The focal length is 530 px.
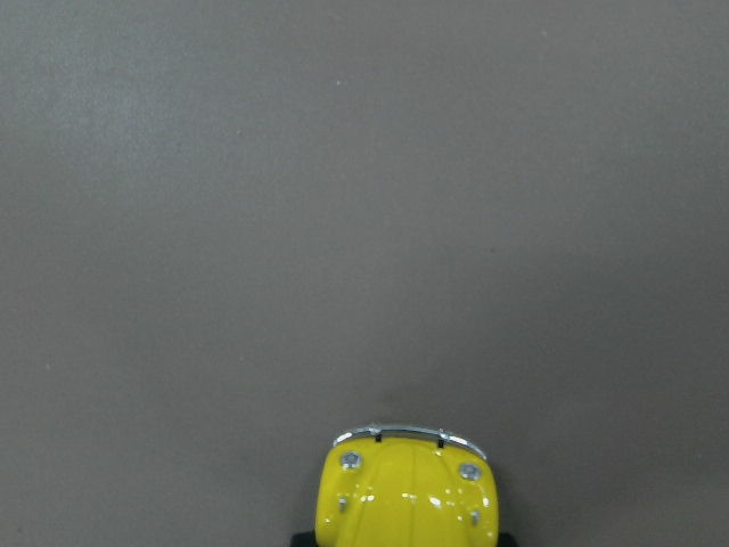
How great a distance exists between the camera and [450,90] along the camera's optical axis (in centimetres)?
18.6

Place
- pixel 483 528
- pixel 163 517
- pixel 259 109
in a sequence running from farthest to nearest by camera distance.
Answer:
pixel 259 109
pixel 163 517
pixel 483 528

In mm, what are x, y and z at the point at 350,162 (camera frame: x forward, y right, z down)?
(183, -5, -39)

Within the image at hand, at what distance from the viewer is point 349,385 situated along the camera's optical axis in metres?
0.17

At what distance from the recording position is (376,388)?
17.1cm

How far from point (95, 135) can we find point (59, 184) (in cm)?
2.1

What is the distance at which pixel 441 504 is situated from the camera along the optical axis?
0.13 m

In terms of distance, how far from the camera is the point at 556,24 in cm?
18.8

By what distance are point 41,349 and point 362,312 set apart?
0.11 meters

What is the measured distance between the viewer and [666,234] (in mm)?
175

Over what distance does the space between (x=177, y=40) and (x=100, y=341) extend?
111 mm

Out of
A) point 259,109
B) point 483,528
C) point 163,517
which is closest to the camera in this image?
point 483,528

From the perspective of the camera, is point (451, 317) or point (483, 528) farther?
point (451, 317)

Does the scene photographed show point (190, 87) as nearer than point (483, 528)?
No

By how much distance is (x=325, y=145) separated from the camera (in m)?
0.18

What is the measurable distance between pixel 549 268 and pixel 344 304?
0.07 meters

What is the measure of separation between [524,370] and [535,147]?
76 millimetres

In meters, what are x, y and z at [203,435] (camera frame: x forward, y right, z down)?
(0.170, -0.052, 0.052)

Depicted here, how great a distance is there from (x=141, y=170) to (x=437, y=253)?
0.352 ft

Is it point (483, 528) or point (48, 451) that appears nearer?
point (483, 528)

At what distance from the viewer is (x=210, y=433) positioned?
0.559ft

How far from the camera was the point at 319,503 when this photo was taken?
0.458ft

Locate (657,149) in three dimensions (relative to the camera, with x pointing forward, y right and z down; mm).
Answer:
(179, 100, -43)
